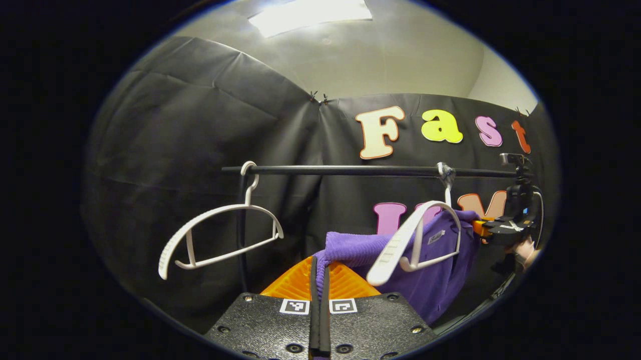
Please report the distance between the lens and the surface at (235, 142). Measure in millimeters. A rough figure will do. Number only.
462

Tell me the distance between the camera and the surface at (393, 155). Measure in millimeters. A rough figure will do. Number only.
699

how far away is the black rail at (350, 171) from the camera in this shot
Measure in millimeters. A rough figure will do. Number only.
244

Which is nearer in depth, the surface at (455, 175) or the surface at (282, 103)?
surface at (455, 175)

how far behind the surface at (229, 190), depth-wise, is the surface at (275, 144)? Measure in millimeters. A rough figure will do. Number only.
176

Can you tell if the surface at (280, 91) is more than 1000 mm away from the camera? Answer yes or no.
No.

what is distance between the black rail at (350, 171) and the surface at (280, 91)
Measure in millimeters. A rough figure will do. Number only.
665

